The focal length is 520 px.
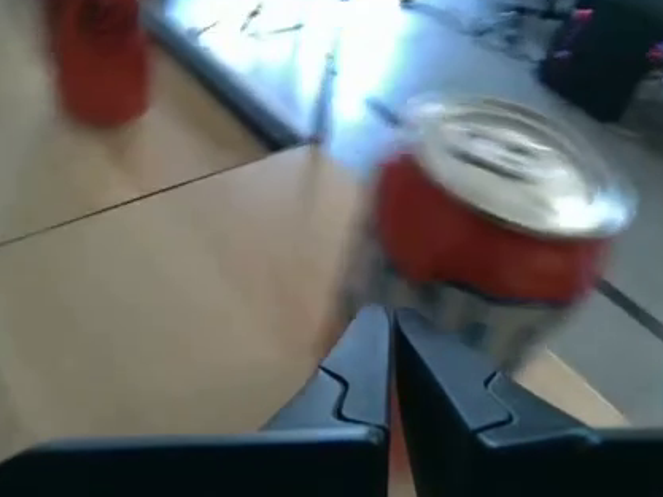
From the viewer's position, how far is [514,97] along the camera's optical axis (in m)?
2.47

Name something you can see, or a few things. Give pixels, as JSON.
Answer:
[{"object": "red can", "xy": [473, 294]}]

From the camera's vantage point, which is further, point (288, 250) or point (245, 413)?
point (288, 250)

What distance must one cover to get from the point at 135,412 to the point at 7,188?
194mm

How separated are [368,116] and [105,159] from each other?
184.4 cm

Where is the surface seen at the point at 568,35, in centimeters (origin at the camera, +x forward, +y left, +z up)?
(250.6, -118.9, 106.9)

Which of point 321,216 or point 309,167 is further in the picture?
point 309,167

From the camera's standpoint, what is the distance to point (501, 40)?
296.9cm

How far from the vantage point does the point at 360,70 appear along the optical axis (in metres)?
2.35

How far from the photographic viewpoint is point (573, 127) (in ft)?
7.73

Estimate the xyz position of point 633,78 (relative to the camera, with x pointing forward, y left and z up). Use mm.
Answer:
(2337, -1421, 800)

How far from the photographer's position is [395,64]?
8.065 ft

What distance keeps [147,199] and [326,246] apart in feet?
0.31

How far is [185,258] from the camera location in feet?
0.79

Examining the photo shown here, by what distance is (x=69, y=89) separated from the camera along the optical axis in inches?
13.41

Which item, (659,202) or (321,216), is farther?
(659,202)

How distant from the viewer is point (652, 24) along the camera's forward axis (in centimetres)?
219.8

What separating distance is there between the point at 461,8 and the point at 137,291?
3.43m
